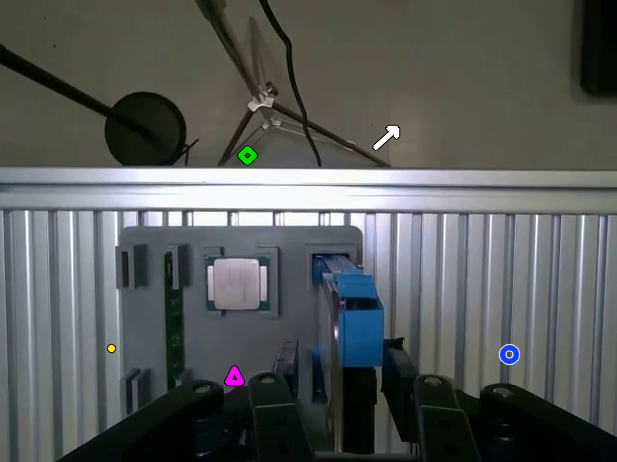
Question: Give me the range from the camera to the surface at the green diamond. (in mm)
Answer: Close to 1108 mm.

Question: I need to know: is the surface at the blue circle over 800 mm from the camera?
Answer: No

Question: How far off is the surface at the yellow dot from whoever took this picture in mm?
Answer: Maybe 327 mm.

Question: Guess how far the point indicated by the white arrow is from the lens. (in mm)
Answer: I'd estimate 1137 mm.

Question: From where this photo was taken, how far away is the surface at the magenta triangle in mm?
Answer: 319 mm from the camera.

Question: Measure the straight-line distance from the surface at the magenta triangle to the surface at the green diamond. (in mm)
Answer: Around 871 mm, point to point.

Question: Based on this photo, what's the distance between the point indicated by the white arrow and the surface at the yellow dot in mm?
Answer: My estimate is 1010 mm.

